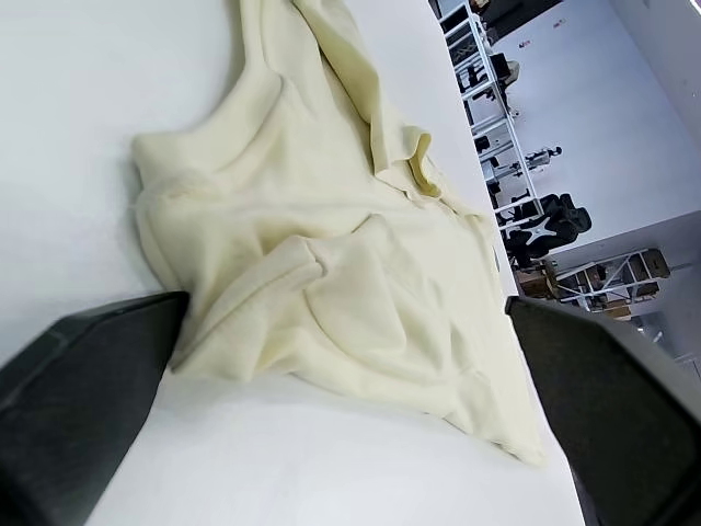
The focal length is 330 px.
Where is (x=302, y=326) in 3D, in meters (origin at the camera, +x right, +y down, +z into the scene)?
(-0.014, 0.013, 0.100)

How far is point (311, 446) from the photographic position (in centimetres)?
12.2

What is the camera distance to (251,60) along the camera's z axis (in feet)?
0.481

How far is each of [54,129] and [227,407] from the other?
0.090 meters

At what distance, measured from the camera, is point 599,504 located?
61 mm

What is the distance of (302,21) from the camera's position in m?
0.203

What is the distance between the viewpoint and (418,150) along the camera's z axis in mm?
268

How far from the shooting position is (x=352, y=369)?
119 mm

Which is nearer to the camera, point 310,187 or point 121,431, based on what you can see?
point 121,431

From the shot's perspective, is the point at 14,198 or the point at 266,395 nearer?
the point at 14,198

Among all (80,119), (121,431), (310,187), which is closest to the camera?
(121,431)

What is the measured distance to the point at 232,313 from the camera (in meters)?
0.082

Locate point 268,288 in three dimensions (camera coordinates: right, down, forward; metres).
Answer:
(-0.020, 0.002, 0.084)

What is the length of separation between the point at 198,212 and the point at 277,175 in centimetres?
4.3

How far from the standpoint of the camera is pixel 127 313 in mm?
67

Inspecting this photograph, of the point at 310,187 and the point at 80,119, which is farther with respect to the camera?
the point at 310,187

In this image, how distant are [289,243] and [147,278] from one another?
0.042 m

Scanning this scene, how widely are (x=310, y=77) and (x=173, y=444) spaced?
0.189 metres

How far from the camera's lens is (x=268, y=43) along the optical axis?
167 millimetres

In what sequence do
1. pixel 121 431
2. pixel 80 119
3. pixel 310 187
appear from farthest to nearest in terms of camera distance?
pixel 310 187 > pixel 80 119 > pixel 121 431

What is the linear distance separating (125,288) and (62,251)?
0.016m

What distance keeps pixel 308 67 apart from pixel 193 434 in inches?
7.54

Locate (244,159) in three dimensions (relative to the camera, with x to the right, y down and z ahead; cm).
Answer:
(-4.0, -4.6, 12.5)
